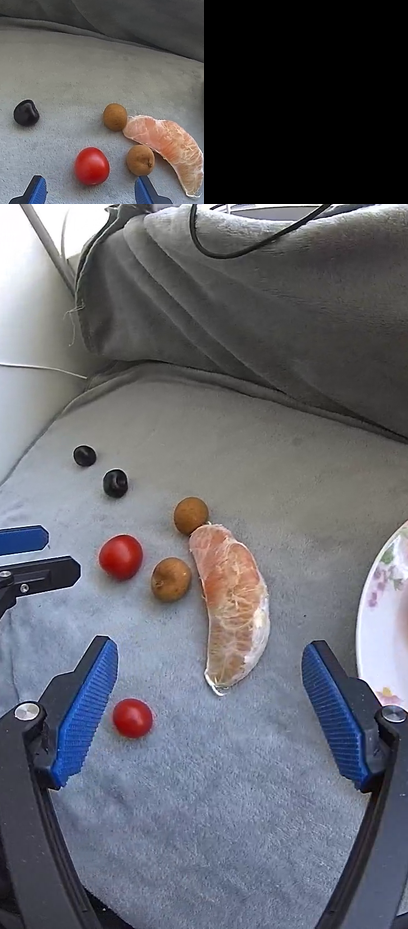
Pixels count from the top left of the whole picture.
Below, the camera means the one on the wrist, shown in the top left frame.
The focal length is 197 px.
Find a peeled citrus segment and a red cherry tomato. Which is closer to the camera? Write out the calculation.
Peeled citrus segment: at (168, 146), depth ≈ 17.8 cm
Red cherry tomato: at (92, 166), depth ≈ 14.8 cm
Comparison: 14.8 < 17.8
Closer: red cherry tomato
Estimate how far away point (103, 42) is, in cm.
25.9
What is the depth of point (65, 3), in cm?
21.6
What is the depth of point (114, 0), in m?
0.210
